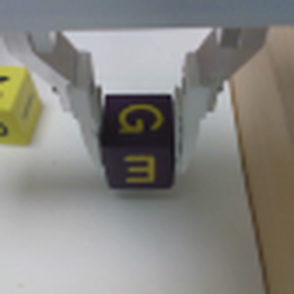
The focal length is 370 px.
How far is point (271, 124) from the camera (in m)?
0.186
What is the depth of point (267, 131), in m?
0.189
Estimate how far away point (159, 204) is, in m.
0.208
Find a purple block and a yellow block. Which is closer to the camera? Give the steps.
Purple block: pixel (141, 148), depth ≈ 18.3 cm
Yellow block: pixel (15, 103), depth ≈ 20.9 cm
Comparison: 18.3 < 20.9
Closer to the camera: purple block
